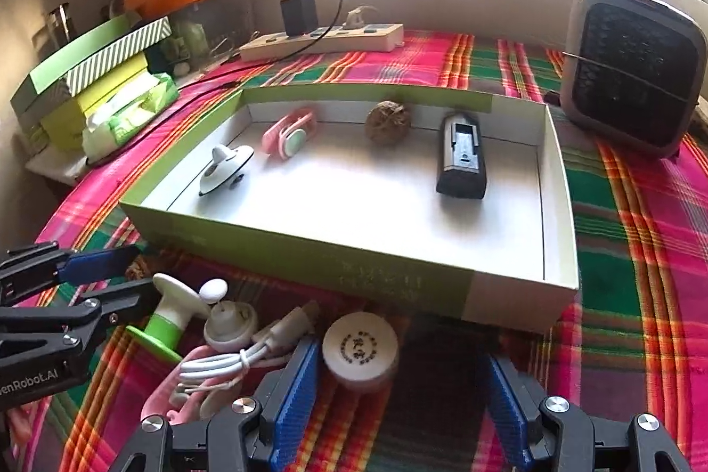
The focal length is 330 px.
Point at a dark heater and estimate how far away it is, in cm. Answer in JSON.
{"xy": [633, 66], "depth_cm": 16.3}
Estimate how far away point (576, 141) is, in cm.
21.9
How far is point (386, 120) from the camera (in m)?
0.19
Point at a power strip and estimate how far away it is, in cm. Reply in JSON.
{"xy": [324, 40], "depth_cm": 37.1}
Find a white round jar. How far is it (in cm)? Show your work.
Pixel: (360, 349)
Opposite edges: (336, 319), (387, 379)
Size in pixels = √((387 - 336)² + (379 - 319)²) = 79 px
Physical size ≈ 2.8 cm
Distance from the camera = focal length · physical size / size in pixels = 330 · 2.8 / 79 = 11.7 cm
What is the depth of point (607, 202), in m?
0.17
